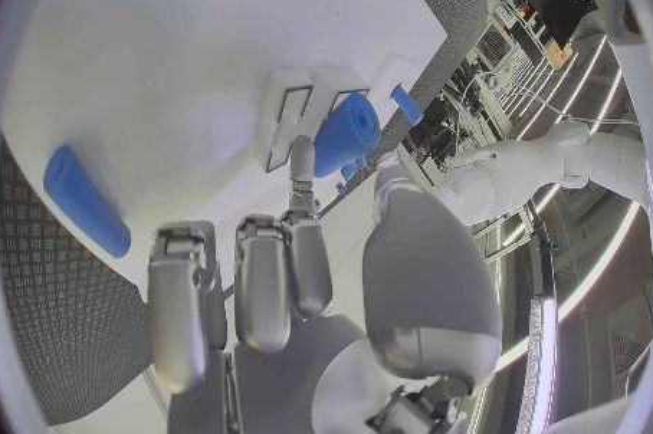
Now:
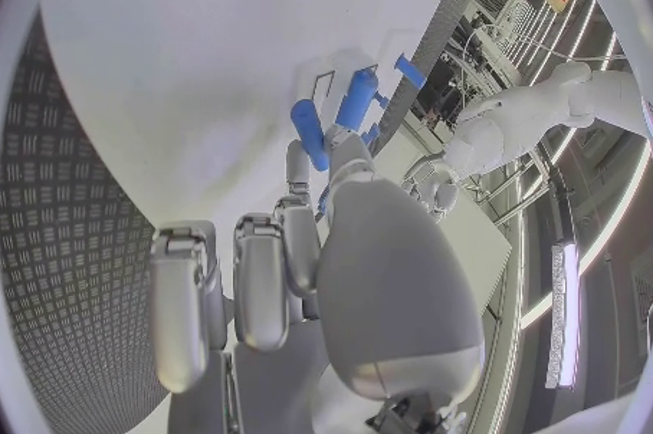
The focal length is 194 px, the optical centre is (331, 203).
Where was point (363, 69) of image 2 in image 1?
[349, 91]
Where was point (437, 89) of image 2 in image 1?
[430, 127]
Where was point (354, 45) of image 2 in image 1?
[345, 60]
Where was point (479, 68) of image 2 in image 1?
[475, 113]
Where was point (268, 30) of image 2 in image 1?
[224, 18]
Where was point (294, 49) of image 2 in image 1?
[261, 49]
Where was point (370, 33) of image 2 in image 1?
[366, 51]
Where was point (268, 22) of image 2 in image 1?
[224, 6]
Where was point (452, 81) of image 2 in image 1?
[445, 121]
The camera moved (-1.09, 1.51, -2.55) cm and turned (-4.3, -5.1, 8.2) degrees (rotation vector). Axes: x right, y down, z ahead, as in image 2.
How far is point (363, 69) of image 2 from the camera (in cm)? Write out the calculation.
In image 1: (349, 91)
Lens distortion: too large to triangulate
Estimated depth ≈ 13.7 cm
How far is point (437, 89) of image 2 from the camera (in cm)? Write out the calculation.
In image 1: (430, 127)
Lens distortion: too large to triangulate
Estimated depth ≈ 159.2 cm
